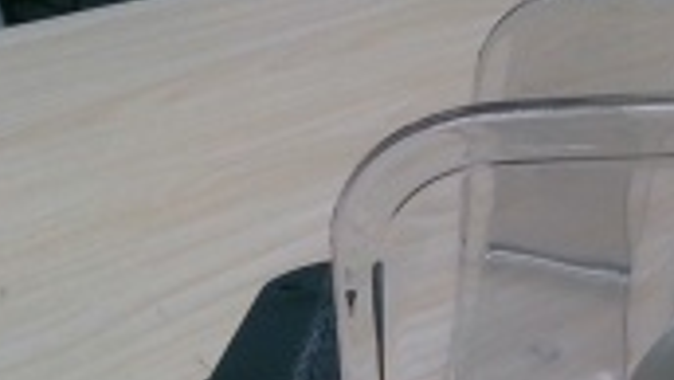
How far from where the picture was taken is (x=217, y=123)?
1.212 ft

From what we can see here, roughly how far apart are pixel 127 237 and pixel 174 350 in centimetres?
6.2

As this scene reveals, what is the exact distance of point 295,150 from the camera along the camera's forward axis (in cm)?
34.9

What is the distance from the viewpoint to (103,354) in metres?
0.258

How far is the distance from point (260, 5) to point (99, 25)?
0.266ft

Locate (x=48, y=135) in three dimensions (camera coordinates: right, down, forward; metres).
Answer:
(-0.115, -0.021, 0.367)

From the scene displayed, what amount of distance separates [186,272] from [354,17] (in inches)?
8.41

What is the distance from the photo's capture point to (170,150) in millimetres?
353

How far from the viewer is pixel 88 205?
0.324 m

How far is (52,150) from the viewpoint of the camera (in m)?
0.357

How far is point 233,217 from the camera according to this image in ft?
1.029

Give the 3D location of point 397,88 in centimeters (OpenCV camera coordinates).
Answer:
(2.9, -4.5, 39.0)

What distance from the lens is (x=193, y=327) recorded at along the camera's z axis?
266mm

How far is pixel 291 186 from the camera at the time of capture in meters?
0.328

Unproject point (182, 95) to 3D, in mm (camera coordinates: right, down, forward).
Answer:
(-66, -40, 390)

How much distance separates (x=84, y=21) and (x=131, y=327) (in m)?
0.240
